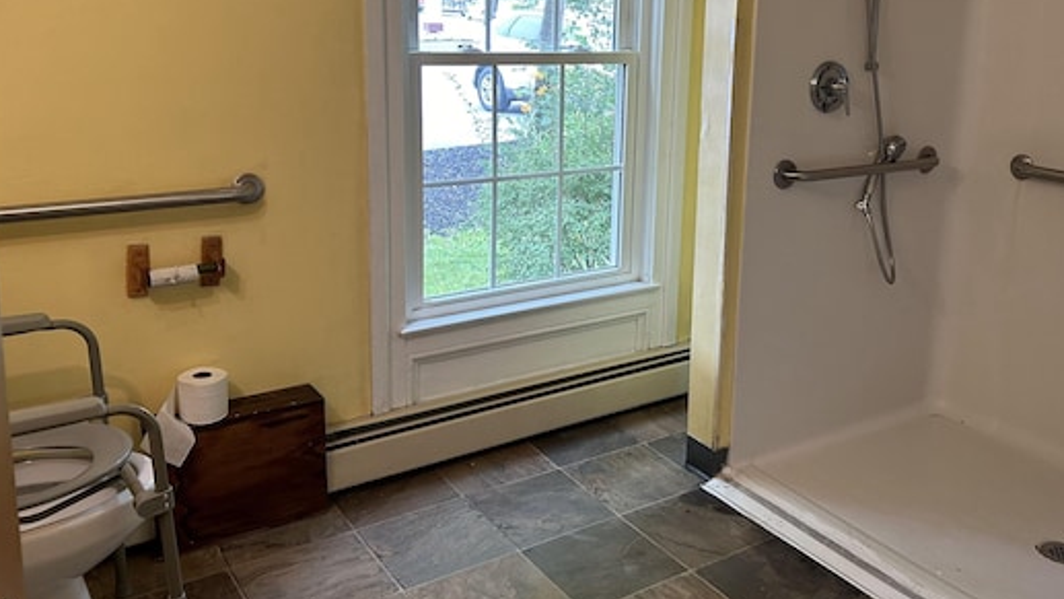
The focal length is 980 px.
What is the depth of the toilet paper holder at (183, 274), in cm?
218.9
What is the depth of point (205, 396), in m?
2.186
